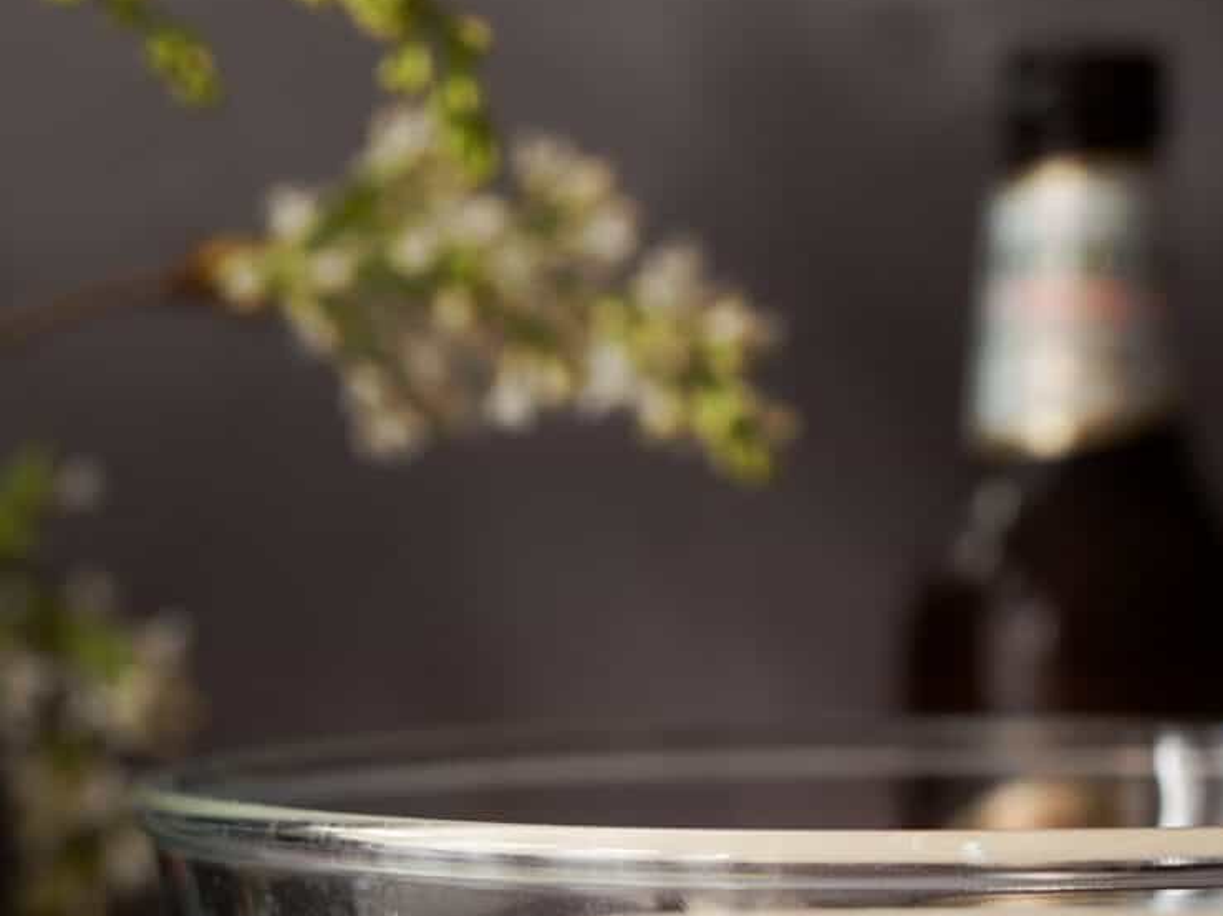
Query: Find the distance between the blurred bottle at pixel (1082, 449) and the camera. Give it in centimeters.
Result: 88.5 cm.
